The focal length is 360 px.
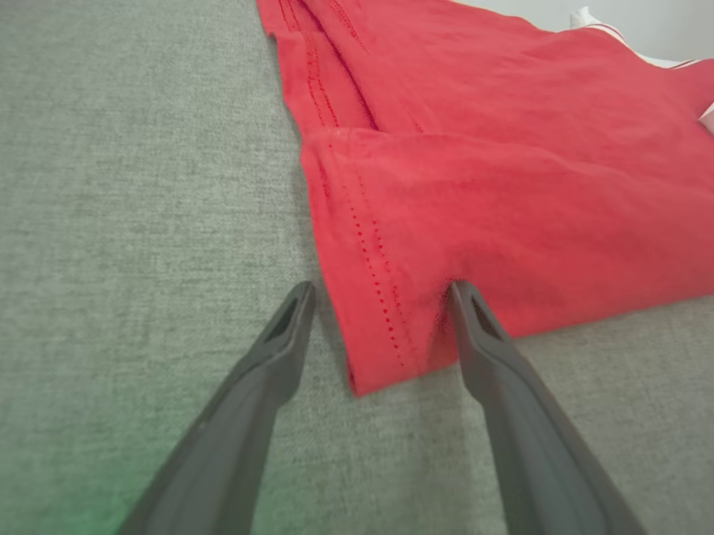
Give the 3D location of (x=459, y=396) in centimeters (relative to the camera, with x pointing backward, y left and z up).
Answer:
(-9.8, -2.9, -3.6)

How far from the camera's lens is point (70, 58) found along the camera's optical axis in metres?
0.141

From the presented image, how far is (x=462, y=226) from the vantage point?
11.9cm

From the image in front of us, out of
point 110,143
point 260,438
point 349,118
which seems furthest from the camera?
point 349,118

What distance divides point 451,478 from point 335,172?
0.317 ft

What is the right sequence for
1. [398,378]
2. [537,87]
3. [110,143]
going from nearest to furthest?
[398,378] → [110,143] → [537,87]

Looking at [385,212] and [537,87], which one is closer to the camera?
[385,212]

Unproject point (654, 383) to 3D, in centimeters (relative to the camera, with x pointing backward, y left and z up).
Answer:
(-11.4, -10.3, -4.0)

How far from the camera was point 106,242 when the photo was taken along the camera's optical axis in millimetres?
102

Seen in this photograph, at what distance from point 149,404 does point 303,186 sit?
7.9cm

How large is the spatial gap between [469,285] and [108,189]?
0.111 meters

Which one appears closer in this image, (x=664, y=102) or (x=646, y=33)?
(x=664, y=102)

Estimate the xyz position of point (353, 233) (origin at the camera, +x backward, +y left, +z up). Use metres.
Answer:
(-0.111, 0.001, 0.010)

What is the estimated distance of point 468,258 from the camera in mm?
114

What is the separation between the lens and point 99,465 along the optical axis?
0.076 m

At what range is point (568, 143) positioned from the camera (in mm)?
178

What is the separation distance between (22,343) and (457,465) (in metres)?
0.110

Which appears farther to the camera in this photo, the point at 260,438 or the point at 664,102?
the point at 664,102

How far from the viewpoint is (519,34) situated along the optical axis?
253mm

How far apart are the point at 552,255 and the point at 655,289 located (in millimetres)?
51

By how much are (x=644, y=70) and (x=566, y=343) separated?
27.4cm

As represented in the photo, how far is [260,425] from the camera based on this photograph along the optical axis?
0.072 m

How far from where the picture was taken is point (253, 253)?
10.8cm
